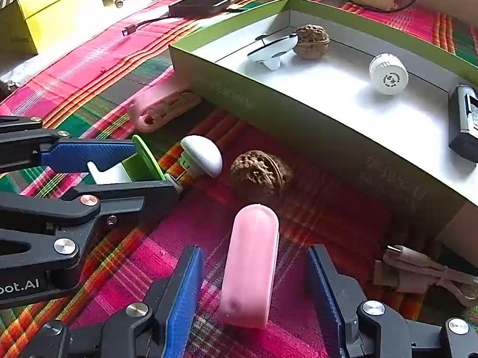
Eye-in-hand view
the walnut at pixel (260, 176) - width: 1.1 inches
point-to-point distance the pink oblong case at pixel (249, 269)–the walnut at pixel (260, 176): 1.7 inches
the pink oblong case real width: 0.7 inches
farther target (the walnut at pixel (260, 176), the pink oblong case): the walnut
